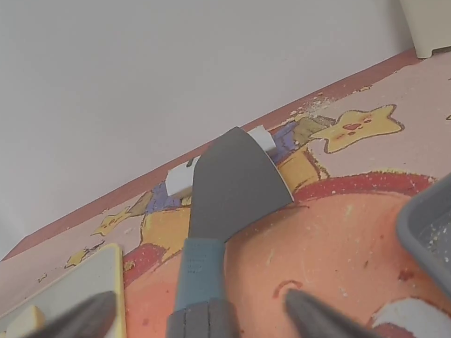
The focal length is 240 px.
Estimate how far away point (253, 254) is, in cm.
13.0
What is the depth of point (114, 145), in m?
0.45
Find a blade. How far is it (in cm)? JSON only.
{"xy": [238, 186], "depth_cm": 14.3}
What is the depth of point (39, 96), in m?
0.43
